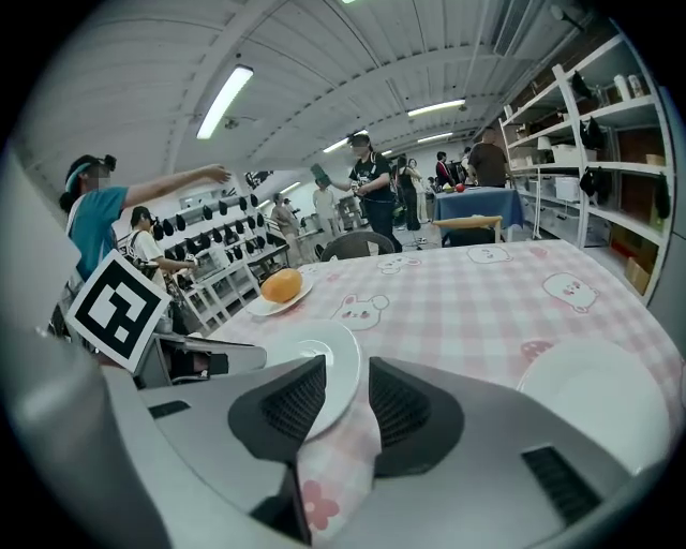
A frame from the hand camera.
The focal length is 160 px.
Q: the spot at [432, 294] vs the spot at [247, 328], which is further away
A: spot at [247, 328]
Q: I'm wondering how far the spot at [247, 328] is from the spot at [264, 220]. In m, please. Just the number.
A: 3.334
Q: Which has the larger depth value, the spot at [252, 206] or the spot at [444, 252]?
A: spot at [252, 206]
